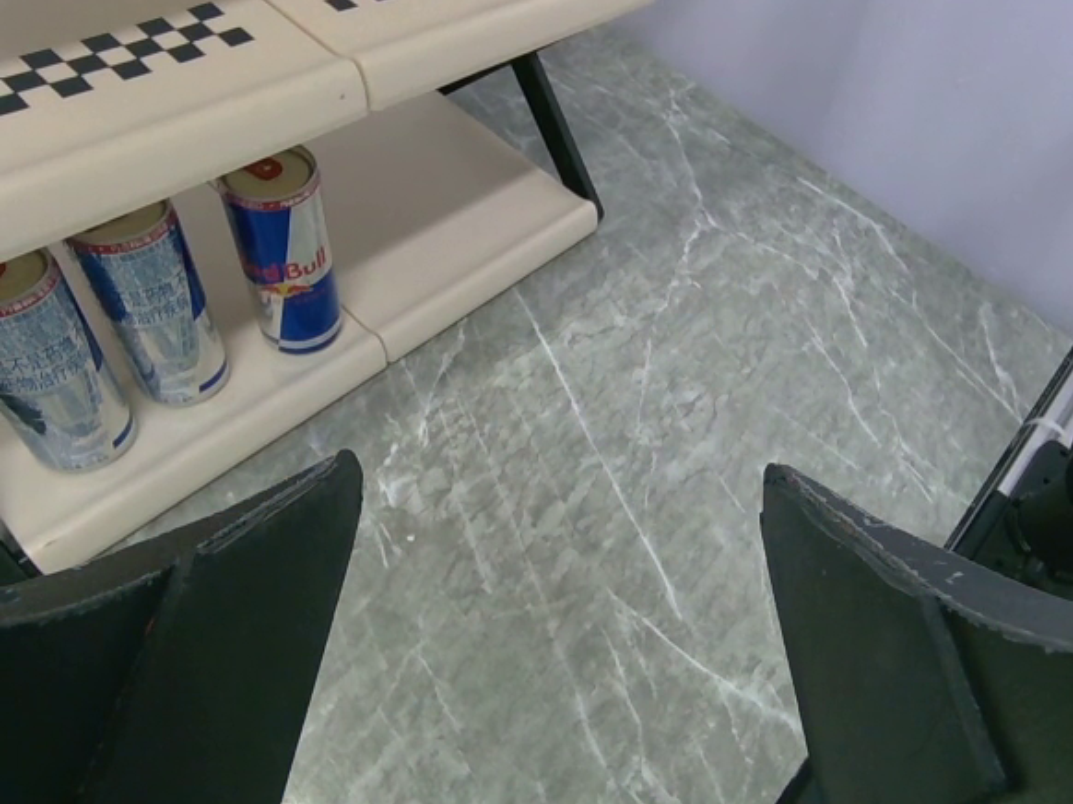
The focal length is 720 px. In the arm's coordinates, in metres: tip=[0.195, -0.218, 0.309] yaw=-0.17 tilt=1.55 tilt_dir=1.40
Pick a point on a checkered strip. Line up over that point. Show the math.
Checkered strip: pixel (117, 56)
Where the gripper would land: (463, 769)
Gap right in the image ≈ -0.192 m
Gap up in the image ≈ 0.223 m
Image right, in the arm's axes = (cos(yaw), sin(yaw)) = (cos(-0.17), sin(-0.17)) = (0.986, -0.169)
Image up, in the arm's axes = (-sin(yaw), cos(yaw)) = (0.169, 0.986)
Move = gap right × image right + gap up × image up = -0.192 × (0.986, -0.169) + 0.223 × (0.169, 0.986) = (-0.152, 0.252) m
Target = tip + move = (0.195, -0.218) + (-0.152, 0.252) = (0.043, 0.034) m
Distance to move = √((-0.152)² + 0.252²) = 0.294 m
Lined up before moving (within 0.02 m)? 0.294 ≥ 0.02, so no
